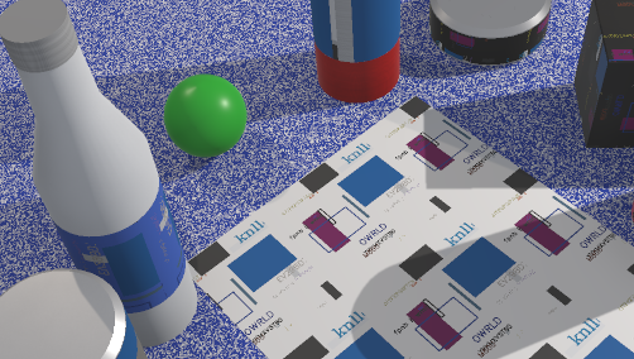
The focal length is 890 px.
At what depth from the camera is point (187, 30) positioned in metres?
0.704

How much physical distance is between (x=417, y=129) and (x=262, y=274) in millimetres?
155

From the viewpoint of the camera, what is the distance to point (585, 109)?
1.973ft

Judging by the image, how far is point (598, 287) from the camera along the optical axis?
534mm

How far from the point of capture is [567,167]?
59.2 cm

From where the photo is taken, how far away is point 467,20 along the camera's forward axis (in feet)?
2.084

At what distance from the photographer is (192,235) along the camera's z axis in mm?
577

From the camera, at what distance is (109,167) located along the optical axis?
0.415 m

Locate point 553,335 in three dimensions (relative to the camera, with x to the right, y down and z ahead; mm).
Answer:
(134, 89, 516)

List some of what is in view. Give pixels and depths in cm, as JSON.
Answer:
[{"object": "ball", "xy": [205, 115], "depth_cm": 57.7}, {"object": "bottle", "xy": [97, 175], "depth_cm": 41.3}]

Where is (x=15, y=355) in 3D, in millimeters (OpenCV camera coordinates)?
(-140, 82, 404)

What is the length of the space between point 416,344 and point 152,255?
16.2 cm

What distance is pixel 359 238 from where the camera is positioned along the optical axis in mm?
567
